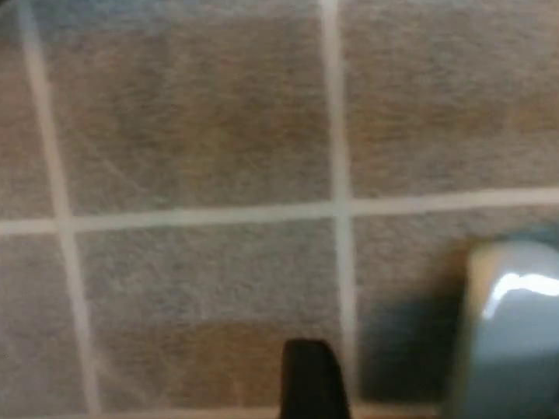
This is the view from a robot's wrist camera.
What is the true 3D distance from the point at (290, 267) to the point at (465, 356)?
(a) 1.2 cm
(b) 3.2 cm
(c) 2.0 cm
b
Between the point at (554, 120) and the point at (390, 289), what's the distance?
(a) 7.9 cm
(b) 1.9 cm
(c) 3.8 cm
c
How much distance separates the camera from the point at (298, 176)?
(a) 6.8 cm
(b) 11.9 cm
b
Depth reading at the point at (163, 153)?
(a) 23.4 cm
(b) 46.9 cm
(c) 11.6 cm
c
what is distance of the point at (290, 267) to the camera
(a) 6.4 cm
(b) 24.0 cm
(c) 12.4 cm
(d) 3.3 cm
c
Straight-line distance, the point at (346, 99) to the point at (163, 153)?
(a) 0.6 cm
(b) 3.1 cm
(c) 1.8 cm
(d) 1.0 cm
b
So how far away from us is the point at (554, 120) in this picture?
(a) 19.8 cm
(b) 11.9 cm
b
